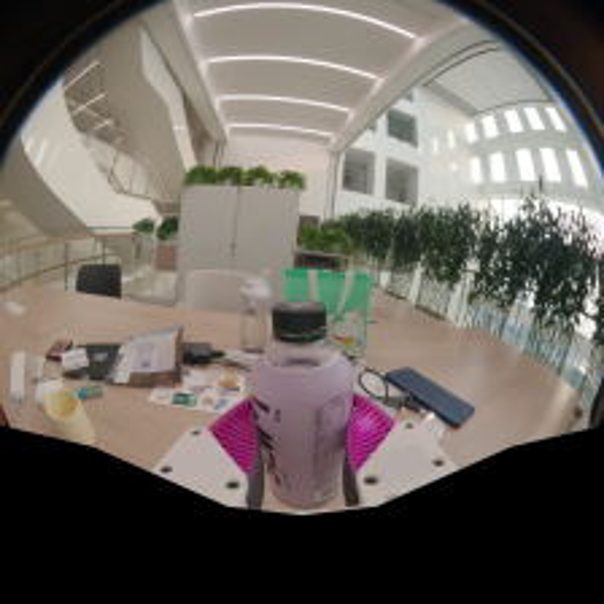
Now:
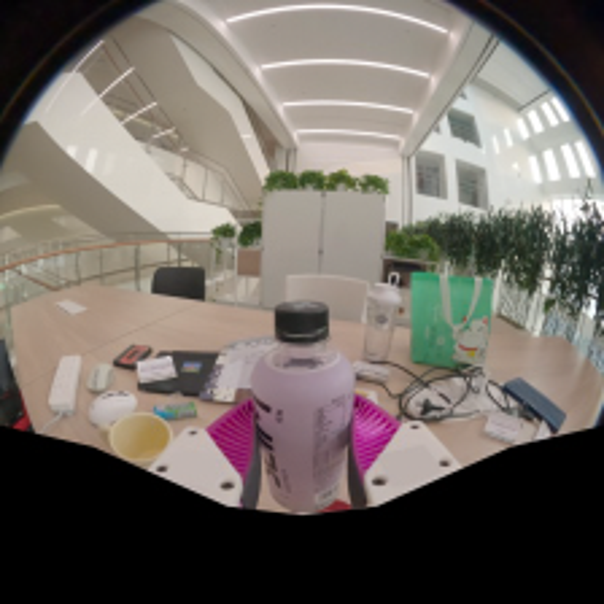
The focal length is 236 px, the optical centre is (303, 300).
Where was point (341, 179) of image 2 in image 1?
[258, 174]
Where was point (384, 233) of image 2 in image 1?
[297, 227]
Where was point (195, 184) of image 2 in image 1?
[123, 177]
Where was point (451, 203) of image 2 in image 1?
[376, 199]
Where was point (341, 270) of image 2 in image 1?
[253, 264]
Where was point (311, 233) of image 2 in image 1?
[225, 227]
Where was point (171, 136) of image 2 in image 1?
[108, 127]
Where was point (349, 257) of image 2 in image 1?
[261, 251]
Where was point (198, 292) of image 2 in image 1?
[114, 289]
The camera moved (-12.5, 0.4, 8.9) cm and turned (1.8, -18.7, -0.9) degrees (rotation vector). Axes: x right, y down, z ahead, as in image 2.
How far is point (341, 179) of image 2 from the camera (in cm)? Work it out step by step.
Same point in image 1: (258, 174)
Lens distortion: too large to triangulate
Depth by eye ~ 269.8 cm
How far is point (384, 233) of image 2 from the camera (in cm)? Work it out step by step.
Same point in image 1: (297, 227)
Lens distortion: small
With the camera's turn undone = (297, 227) rotated by (-1.8, 18.7, 0.9) degrees = (377, 232)
Disparity in x = 377 - 384 = -7 px, too small to triangulate
Depth by eye ~ 265.6 cm
